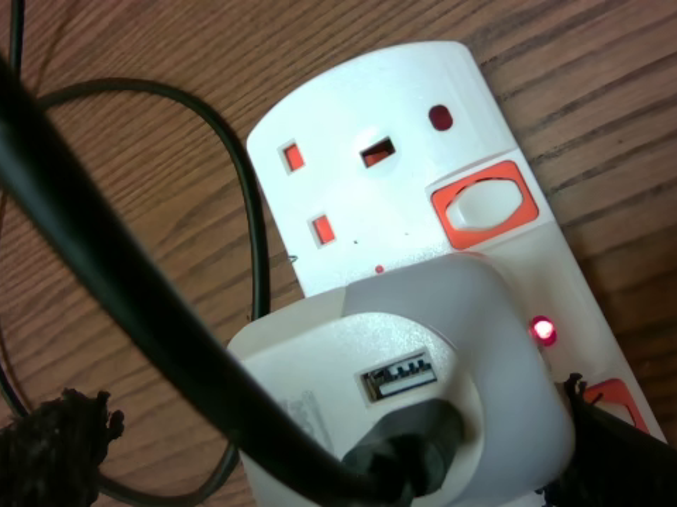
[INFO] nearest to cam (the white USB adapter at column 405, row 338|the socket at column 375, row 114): the white USB adapter
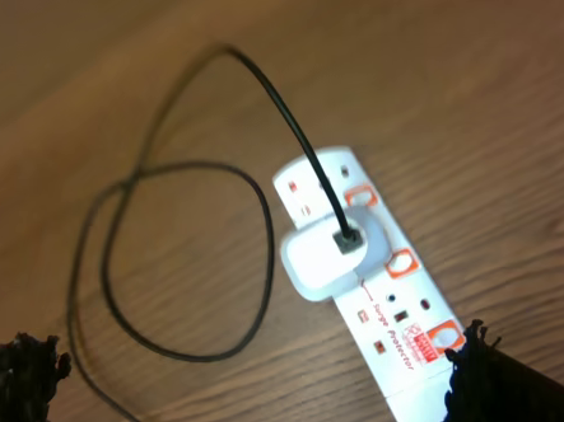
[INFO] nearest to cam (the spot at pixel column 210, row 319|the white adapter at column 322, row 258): the white adapter at column 322, row 258
